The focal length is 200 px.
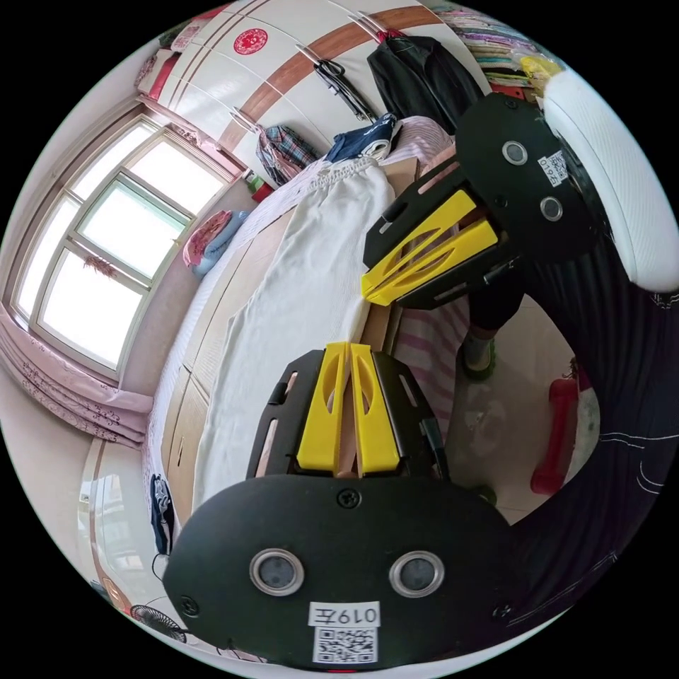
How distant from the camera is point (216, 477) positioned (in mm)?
370

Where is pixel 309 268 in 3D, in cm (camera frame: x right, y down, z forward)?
(-7.7, -17.8, 43.7)

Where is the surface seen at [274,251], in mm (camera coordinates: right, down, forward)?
(-267, -368, 707)

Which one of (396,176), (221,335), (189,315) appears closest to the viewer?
(396,176)

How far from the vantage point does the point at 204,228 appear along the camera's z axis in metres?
1.83

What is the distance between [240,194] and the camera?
8.502 feet

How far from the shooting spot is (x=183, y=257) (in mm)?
1946

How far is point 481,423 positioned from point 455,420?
129 mm

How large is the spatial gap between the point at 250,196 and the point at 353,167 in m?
3.49

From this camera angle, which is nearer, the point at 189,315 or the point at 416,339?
the point at 416,339

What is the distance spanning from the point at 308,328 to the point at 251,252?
885 mm

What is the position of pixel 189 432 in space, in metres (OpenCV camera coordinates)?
(-0.620, 0.351, 0.622)

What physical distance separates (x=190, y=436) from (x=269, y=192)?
11.809 feet

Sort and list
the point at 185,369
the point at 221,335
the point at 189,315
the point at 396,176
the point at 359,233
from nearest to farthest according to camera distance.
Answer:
the point at 359,233 < the point at 396,176 < the point at 221,335 < the point at 185,369 < the point at 189,315

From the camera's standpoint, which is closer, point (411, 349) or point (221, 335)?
point (411, 349)

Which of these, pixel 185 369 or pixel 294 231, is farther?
pixel 185 369

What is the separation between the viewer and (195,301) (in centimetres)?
186.1

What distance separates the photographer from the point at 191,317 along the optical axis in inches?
64.56

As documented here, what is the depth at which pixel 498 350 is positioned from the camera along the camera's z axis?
2.764 ft

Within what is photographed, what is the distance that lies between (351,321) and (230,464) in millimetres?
400

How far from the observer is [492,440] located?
2.333 ft

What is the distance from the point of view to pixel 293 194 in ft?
3.86

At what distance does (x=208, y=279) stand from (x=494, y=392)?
8.696ft
